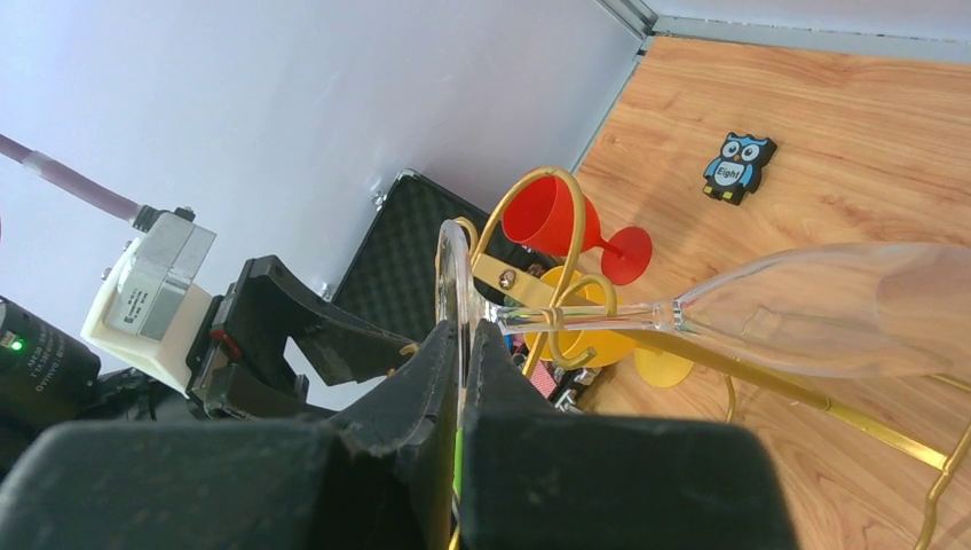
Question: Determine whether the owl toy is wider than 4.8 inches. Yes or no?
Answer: No

